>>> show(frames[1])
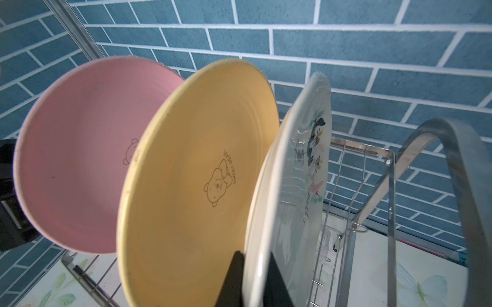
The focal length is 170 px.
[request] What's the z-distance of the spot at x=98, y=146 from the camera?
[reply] ~170 millimeters
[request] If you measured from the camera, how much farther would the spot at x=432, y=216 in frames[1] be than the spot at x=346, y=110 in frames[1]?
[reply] ~66 millimeters
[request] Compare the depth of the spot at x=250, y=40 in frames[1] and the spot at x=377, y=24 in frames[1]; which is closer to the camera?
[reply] the spot at x=377, y=24 in frames[1]
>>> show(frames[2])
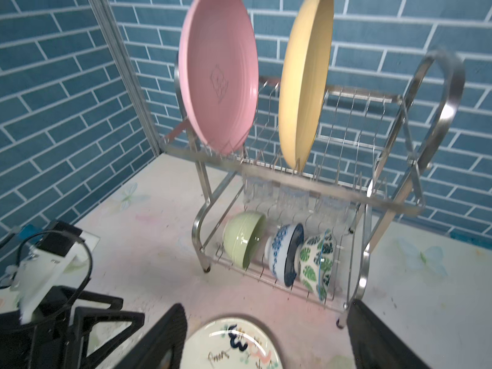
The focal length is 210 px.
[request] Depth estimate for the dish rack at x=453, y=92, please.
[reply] ~183 millimeters
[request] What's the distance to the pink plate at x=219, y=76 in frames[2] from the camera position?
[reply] ~326 millimeters
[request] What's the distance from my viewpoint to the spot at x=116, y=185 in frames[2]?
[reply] ~785 millimeters
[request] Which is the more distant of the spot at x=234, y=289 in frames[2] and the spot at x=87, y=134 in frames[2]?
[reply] the spot at x=87, y=134 in frames[2]
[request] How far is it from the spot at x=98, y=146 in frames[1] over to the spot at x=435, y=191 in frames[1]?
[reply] ~533 millimeters
